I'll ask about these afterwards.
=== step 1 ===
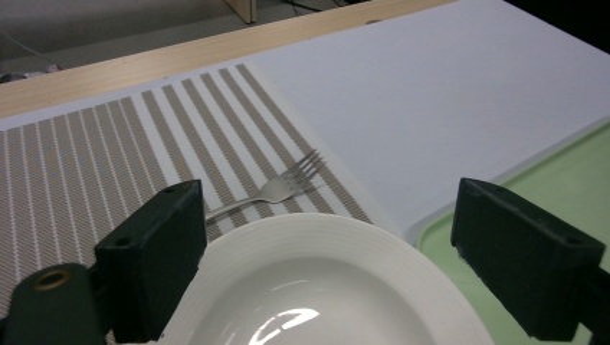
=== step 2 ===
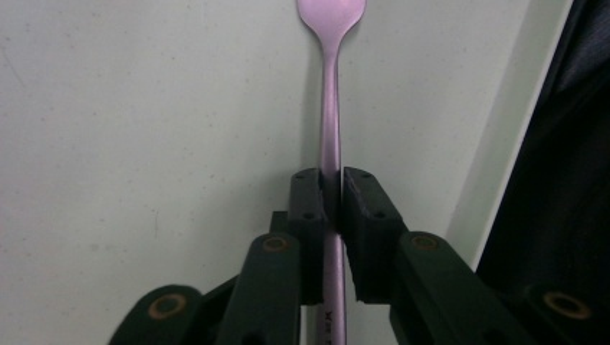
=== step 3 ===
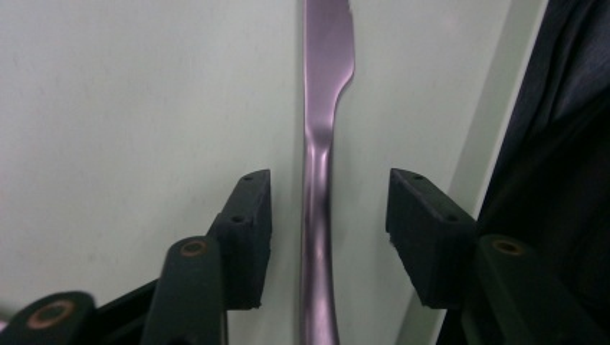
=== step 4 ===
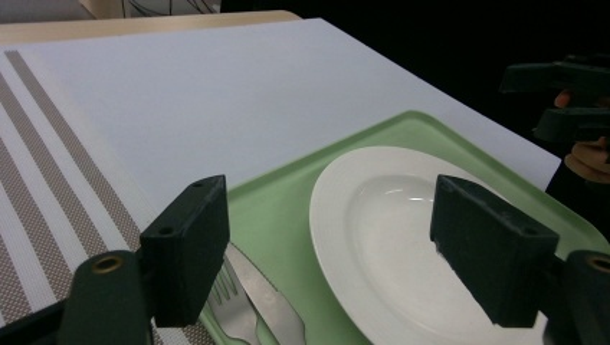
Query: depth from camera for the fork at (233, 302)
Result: 0.200 m
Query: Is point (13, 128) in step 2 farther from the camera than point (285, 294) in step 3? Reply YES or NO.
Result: NO
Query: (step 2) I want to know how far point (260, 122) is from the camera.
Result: 0.106 m
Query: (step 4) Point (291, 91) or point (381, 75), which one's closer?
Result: Point (291, 91)
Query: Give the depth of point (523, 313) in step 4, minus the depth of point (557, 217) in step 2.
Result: -0.084 m
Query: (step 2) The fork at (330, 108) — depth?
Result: 0.102 m
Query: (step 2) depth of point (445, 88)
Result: 0.126 m
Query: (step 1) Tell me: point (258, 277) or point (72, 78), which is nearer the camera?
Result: Point (258, 277)
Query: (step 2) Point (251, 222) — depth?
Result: 0.108 m
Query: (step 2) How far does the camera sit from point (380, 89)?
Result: 0.118 m
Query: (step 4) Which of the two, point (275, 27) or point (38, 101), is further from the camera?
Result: Point (275, 27)
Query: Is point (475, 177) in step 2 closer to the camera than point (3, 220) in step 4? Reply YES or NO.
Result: YES
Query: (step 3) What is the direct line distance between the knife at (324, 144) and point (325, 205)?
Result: 0.025 m
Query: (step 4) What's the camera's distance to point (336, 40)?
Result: 0.592 m
